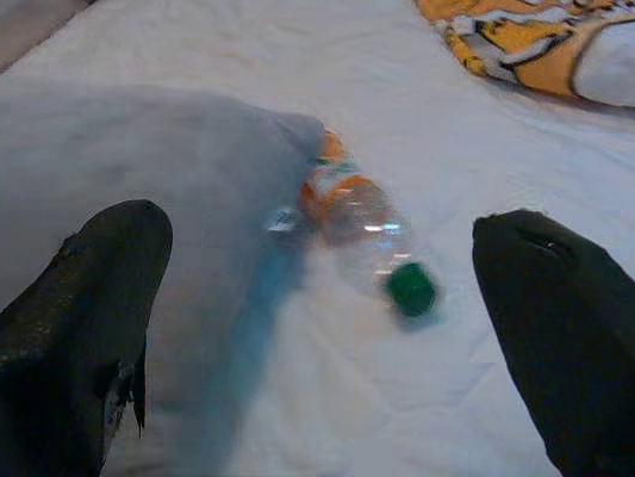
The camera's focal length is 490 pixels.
Input: If a report wrongly lists one of the green cap @ x=411, y=289 or the bottle @ x=371, y=237 as the smaller, which one does it list?
Output: the bottle
Input: Which of the bottle @ x=371, y=237 or the green cap @ x=411, y=289 would throw a shadow covering more area if both stood equally far from a single light?
Output: the bottle
